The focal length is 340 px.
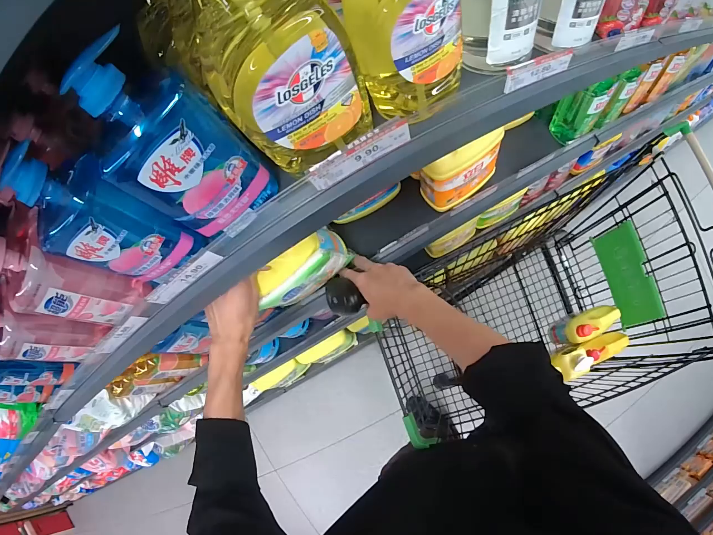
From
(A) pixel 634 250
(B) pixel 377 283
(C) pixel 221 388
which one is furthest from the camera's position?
(A) pixel 634 250

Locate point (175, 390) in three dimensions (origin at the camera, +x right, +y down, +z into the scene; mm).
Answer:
(-445, 284, 705)

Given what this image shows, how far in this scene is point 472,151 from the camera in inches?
17.94

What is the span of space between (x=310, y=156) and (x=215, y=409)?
0.333 metres

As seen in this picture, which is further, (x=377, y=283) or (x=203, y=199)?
(x=377, y=283)

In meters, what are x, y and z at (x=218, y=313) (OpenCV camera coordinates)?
(-0.178, 0.057, 0.414)

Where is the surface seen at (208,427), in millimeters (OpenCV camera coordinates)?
(-202, 206, 388)

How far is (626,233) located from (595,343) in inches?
11.68

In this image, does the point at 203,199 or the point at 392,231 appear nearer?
the point at 203,199

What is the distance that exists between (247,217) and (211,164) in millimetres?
85

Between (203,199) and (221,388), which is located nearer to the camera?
(203,199)

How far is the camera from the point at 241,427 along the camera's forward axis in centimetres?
41.1

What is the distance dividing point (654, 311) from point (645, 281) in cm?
8.3

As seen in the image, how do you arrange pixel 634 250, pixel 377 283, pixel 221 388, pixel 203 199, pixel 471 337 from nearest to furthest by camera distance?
1. pixel 203 199
2. pixel 471 337
3. pixel 221 388
4. pixel 377 283
5. pixel 634 250

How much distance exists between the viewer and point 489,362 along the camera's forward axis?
33.9 centimetres

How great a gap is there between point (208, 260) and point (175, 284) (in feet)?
0.152

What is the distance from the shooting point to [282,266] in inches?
18.33

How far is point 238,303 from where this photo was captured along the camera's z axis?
41.8cm

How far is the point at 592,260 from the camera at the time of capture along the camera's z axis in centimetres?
81.3

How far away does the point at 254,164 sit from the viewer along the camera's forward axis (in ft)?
0.956

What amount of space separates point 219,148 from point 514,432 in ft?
1.263

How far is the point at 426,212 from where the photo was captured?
77.4 centimetres

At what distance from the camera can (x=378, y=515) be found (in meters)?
0.334
